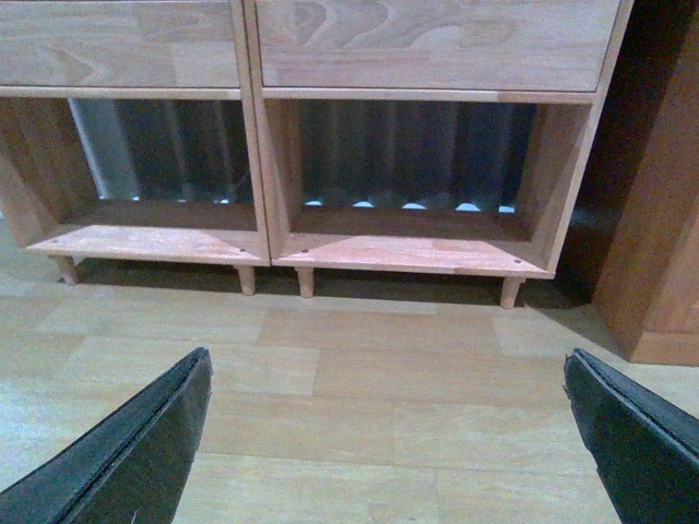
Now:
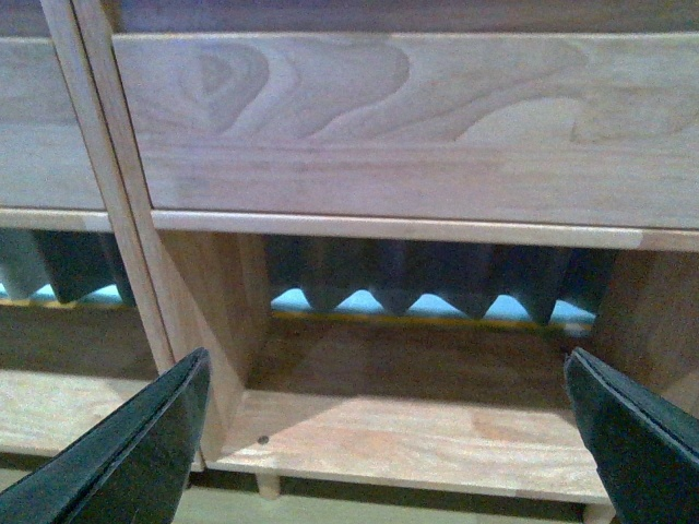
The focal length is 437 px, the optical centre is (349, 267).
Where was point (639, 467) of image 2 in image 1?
on the gripper
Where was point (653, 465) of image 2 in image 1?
on the gripper
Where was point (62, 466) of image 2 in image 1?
on the gripper
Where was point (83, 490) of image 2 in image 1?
on the gripper
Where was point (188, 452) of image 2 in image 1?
on the gripper
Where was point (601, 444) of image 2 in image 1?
on the gripper
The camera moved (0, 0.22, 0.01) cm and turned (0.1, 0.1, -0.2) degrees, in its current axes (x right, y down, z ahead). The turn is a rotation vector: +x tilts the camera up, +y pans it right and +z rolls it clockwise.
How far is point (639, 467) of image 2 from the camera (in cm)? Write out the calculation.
Same point in image 1: it moves with the camera, so can't triangulate
Estimated depth ≈ 7.9 cm
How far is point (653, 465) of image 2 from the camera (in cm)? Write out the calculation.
Same point in image 1: it moves with the camera, so can't triangulate
Estimated depth ≈ 7.5 cm
